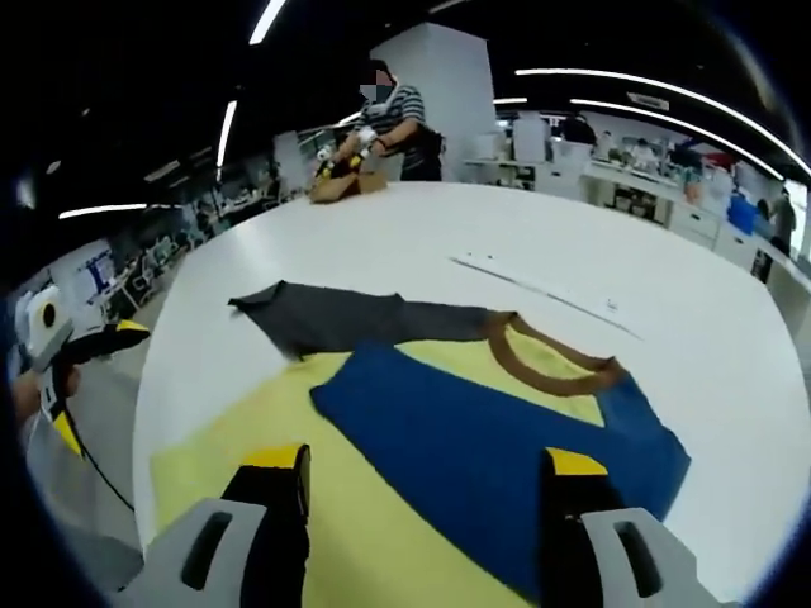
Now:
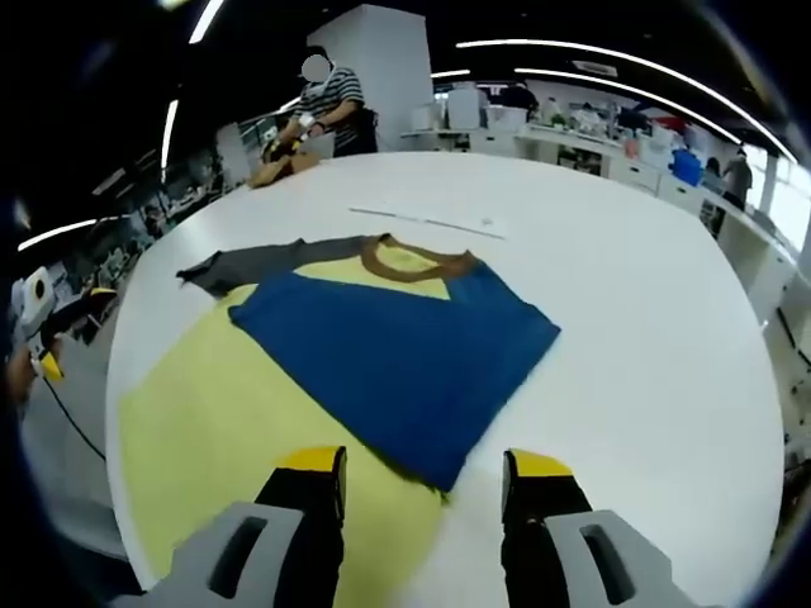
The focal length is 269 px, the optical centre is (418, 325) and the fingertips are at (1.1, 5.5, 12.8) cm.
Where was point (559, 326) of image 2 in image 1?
[690, 455]
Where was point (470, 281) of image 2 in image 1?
[617, 400]
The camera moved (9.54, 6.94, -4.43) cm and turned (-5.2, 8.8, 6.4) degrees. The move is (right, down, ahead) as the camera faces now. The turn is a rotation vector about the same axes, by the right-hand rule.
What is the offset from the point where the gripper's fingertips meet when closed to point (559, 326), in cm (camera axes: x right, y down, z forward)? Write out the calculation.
Match in image 1: (690, 455)
Lens distortion: too large to triangulate
Depth by eye ≈ 20.1 cm
Right of the camera ≈ 11.6 cm
Down from the camera ≈ 0.0 cm
Offset = (right, down, depth) - fingertips = (11.6, 0.0, 20.1) - (1.1, 5.5, 12.8) = (10.5, -5.5, 7.3) cm
Between the fingers? no
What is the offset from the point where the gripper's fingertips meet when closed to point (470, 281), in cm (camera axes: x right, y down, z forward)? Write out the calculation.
Match in image 1: (617, 400)
Lens distortion: too large to triangulate
Depth by eye ≈ 24.6 cm
Right of the camera ≈ 4.9 cm
Down from the camera ≈ -4.1 cm
Offset = (right, down, depth) - fingertips = (4.9, -4.1, 24.6) - (1.1, 5.5, 12.8) = (3.8, -9.6, 11.8) cm
Between the fingers? no
